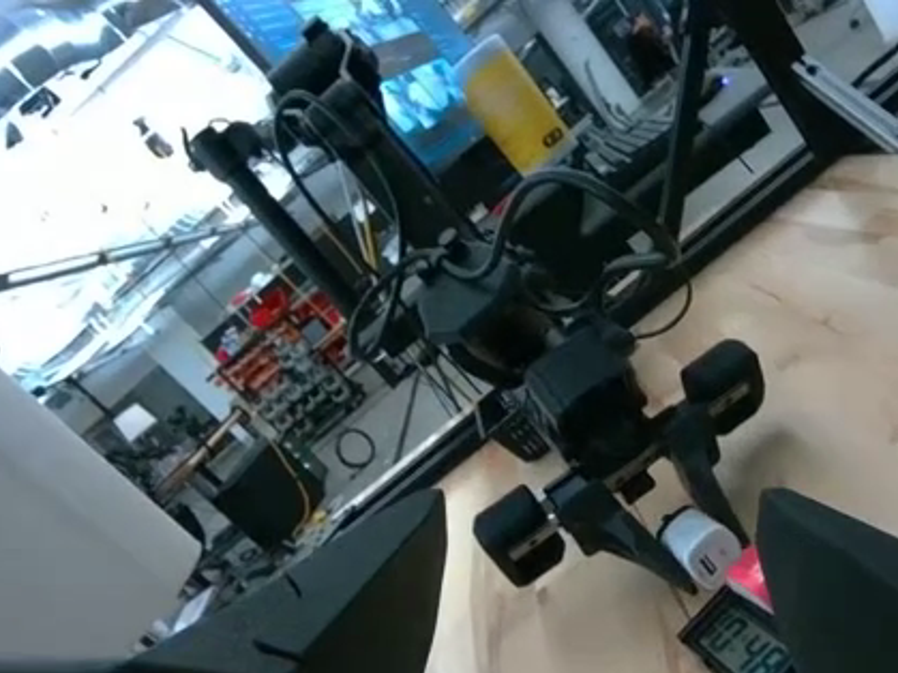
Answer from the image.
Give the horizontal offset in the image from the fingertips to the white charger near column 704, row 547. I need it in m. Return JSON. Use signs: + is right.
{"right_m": 0.068}
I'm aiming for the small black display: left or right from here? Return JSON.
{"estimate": "right"}
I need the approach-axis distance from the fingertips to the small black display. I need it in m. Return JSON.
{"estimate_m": 0.153}
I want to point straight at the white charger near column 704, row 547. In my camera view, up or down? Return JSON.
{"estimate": "down"}
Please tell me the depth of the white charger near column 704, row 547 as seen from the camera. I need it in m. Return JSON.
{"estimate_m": 0.336}
